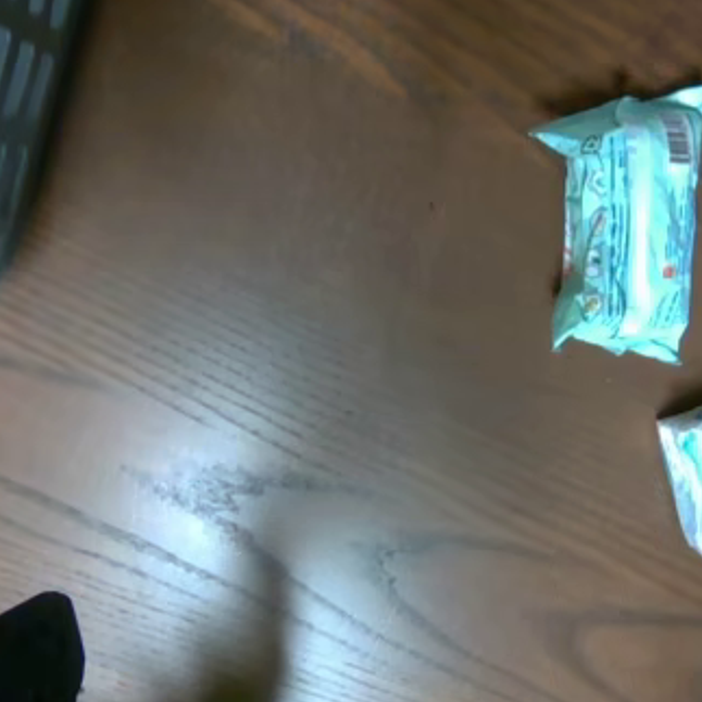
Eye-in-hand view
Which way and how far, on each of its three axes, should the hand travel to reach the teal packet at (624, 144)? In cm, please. Head 8.9 centimetres right, 3.3 centimetres up and 24.5 centimetres forward.
